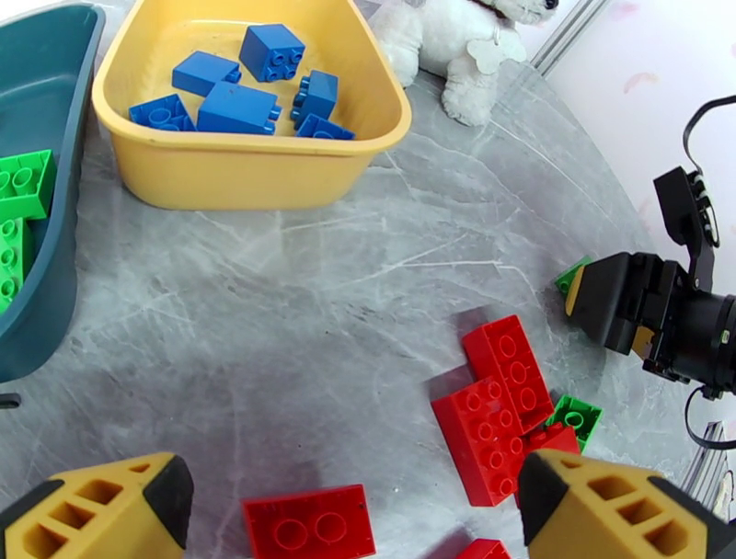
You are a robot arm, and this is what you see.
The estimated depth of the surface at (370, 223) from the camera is 9.0 inches.
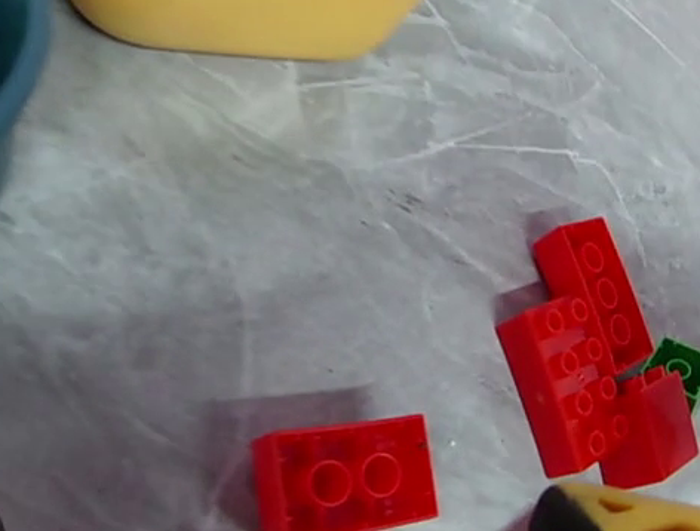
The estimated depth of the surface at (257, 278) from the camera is 7.8 inches.
